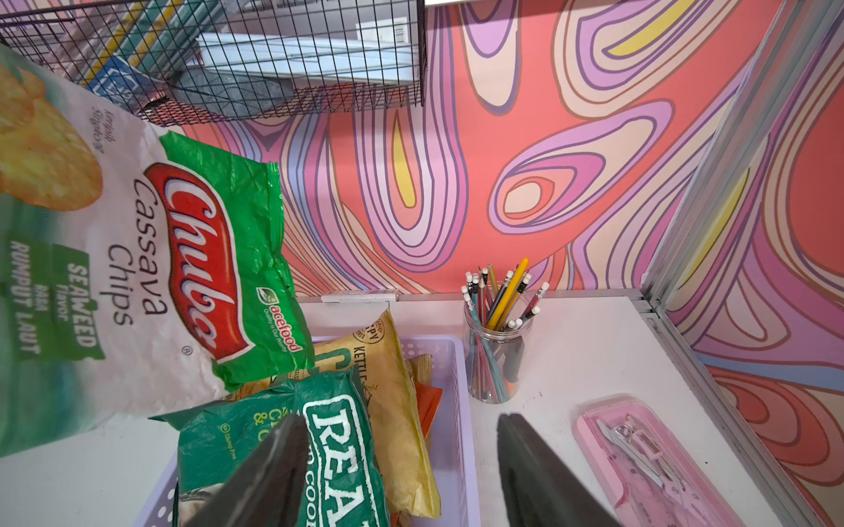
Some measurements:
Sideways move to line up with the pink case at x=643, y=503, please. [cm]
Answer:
right: 25.6
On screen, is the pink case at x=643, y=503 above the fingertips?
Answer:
Nope
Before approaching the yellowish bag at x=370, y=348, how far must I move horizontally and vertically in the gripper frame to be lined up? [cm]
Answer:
left: 4.8; down: 15.4
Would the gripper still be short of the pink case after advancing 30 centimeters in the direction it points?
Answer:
Nope
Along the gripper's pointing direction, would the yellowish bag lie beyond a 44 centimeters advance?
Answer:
Nope
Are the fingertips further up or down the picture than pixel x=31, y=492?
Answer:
Up
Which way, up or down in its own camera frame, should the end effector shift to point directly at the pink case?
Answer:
down
